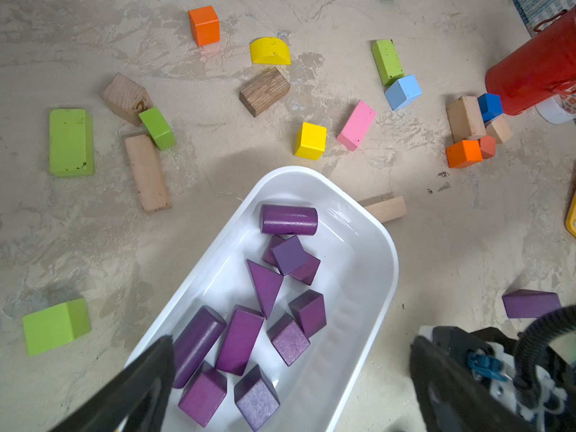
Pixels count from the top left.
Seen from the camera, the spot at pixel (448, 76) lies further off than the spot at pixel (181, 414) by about one hundred fifty millimetres.
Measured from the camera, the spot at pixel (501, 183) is three hundred sixty-six millimetres away.
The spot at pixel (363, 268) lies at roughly two hundred seventy-five millimetres from the camera.
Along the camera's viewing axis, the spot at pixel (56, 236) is two hundred thirty-one millimetres out.
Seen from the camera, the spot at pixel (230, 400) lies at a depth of two hundred forty millimetres.
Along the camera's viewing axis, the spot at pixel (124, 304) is two hundred thirty-four millimetres out.
